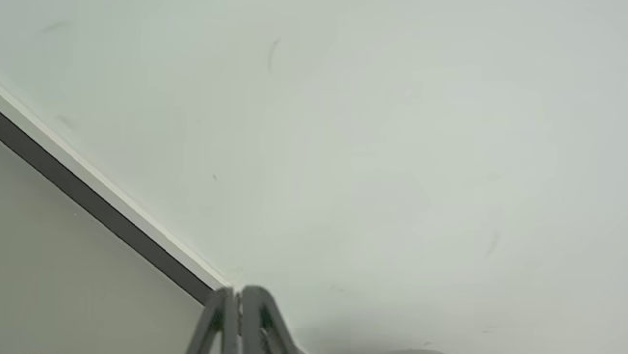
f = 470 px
farther from camera: the spot at 313,95 or the spot at 300,228?
the spot at 300,228
What distance is the spot at 4,113 from the camera at?
572 mm
I want to know how far the spot at 237,95 is from the camera.
589 mm
Say which is nearer to the lens: the spot at 604,165 or the spot at 97,345.
the spot at 97,345
